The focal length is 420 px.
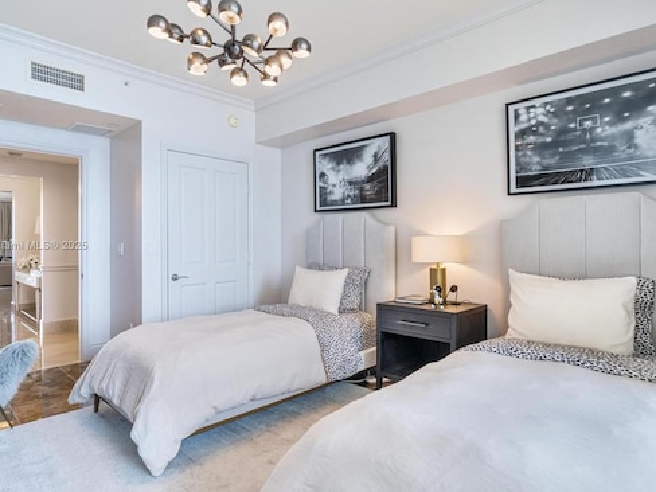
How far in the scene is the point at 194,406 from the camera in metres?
2.40

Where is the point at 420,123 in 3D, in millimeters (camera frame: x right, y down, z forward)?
(804, -1069, 3657)

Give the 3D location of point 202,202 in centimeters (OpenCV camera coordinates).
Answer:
(-128, -45, 440)

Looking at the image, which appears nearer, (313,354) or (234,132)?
(313,354)

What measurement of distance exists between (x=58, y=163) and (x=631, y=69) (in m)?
6.62

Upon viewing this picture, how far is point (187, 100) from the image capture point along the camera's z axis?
13.9ft

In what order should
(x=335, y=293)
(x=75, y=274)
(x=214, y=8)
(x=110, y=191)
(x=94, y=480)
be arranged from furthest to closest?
(x=75, y=274) > (x=110, y=191) > (x=335, y=293) > (x=214, y=8) > (x=94, y=480)

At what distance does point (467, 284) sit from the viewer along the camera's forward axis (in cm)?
338

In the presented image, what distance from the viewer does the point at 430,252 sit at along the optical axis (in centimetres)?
317

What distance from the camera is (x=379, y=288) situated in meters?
3.88

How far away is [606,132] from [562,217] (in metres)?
0.58

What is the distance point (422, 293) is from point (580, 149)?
164 centimetres

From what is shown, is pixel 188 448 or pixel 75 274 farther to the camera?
pixel 75 274

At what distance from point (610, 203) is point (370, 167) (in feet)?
6.72

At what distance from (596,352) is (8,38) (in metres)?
4.34

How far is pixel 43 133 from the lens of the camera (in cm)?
419

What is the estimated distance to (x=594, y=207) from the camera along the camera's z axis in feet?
8.53

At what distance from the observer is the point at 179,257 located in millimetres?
4230

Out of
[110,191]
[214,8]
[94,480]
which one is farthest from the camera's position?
[110,191]

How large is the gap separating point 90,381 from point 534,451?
277 centimetres

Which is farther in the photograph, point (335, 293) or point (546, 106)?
point (335, 293)

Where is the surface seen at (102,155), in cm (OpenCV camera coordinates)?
(-236, -96, 457)

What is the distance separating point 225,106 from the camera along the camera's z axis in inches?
177
